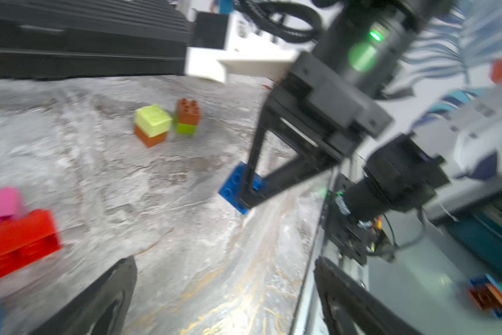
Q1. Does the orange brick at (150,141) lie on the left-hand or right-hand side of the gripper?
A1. Hmm, left.

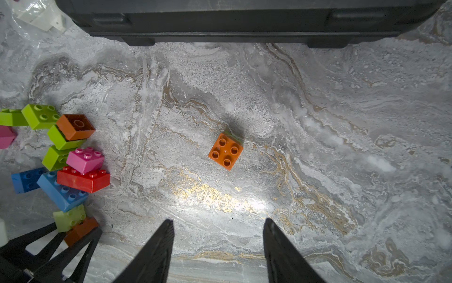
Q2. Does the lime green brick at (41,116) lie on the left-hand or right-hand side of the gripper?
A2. Hmm, left.

